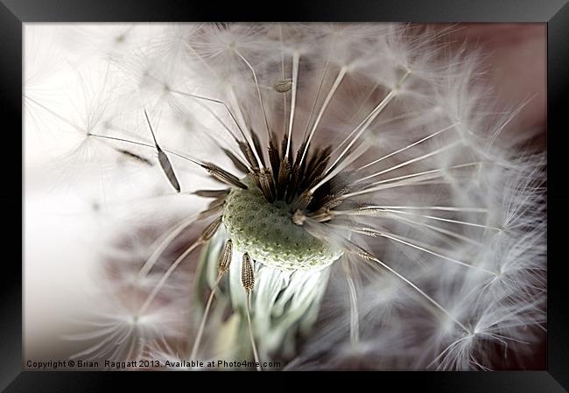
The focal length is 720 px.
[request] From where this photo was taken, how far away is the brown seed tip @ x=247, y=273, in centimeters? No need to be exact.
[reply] It's 6 cm away.
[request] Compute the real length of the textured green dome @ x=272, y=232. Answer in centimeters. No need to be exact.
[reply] 1 cm or so.
